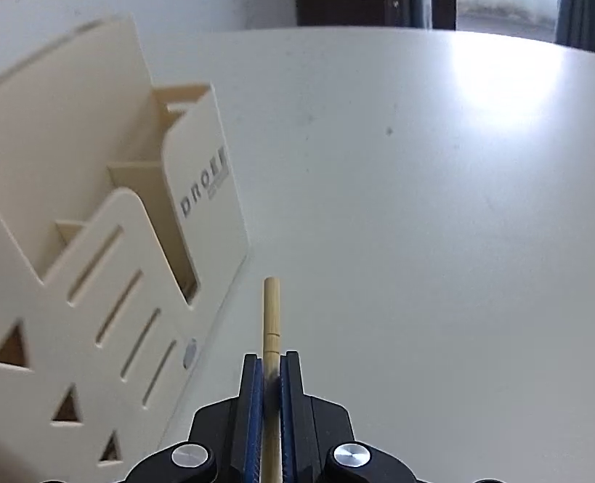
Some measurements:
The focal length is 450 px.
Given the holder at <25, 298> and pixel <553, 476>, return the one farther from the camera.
Pixel <553, 476>, I'd say.
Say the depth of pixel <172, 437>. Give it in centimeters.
Roughly 20.3 cm from the viewpoint.
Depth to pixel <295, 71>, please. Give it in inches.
21.5 in.
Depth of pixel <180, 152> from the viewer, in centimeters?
Roughly 19.9 cm.
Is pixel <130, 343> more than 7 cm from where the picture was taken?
yes
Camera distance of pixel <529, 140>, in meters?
About 0.371 m.
